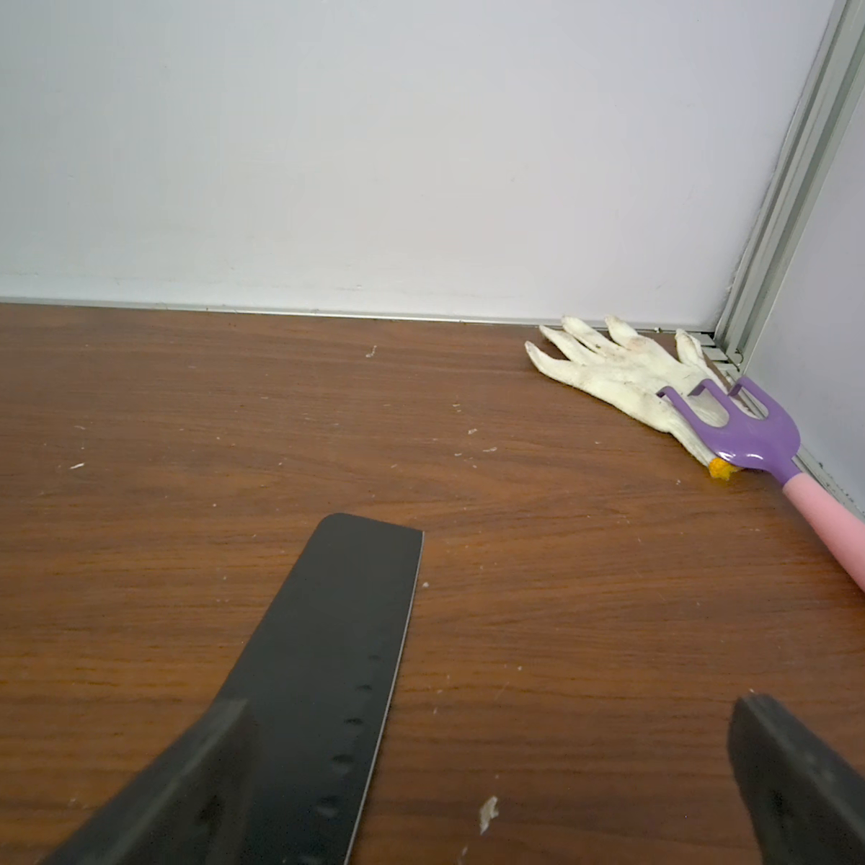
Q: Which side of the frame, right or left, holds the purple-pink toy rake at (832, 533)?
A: Right
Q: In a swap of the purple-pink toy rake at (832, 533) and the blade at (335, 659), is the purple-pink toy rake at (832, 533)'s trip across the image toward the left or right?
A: Left
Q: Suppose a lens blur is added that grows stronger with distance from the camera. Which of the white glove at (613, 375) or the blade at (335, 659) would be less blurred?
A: The blade
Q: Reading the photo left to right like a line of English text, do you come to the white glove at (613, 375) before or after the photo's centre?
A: After
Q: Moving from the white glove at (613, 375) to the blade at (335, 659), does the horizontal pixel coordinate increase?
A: No
